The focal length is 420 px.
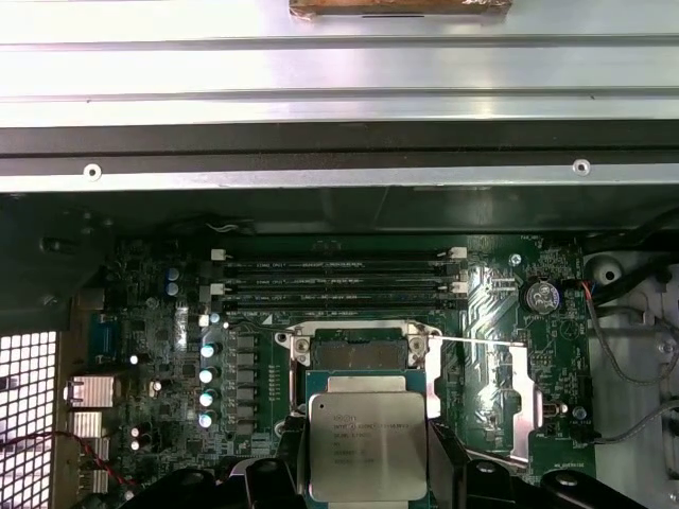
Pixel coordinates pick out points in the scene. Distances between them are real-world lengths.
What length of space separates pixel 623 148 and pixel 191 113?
0.877 ft

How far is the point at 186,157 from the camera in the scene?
11.8 centimetres

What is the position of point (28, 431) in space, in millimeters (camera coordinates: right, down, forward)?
(-153, 84, 204)

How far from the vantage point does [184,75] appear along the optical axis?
29.8 cm

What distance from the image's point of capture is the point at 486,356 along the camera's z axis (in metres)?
0.26

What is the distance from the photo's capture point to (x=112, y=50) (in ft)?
0.98

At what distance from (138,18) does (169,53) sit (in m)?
0.04

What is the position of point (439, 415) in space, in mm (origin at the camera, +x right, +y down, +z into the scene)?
(60, 94, 252)

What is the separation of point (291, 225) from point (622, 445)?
253mm

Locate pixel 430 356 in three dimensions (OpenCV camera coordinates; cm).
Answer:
(5.4, 5.9, 25.2)

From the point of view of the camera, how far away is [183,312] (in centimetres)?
26.2

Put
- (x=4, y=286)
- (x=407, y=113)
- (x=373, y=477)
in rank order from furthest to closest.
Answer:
(x=407, y=113), (x=4, y=286), (x=373, y=477)

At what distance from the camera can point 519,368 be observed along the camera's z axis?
0.688 feet

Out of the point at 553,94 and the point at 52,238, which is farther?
the point at 553,94

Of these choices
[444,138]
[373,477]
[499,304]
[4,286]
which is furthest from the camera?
[499,304]

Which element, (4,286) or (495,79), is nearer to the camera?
(4,286)

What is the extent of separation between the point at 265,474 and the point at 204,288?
0.569 feet

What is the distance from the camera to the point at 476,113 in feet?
0.96

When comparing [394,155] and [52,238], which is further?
[52,238]

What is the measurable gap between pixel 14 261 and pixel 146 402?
0.420 ft

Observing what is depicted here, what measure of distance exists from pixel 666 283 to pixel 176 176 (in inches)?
12.14

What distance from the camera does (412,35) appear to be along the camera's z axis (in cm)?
29.9

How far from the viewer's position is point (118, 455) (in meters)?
0.25
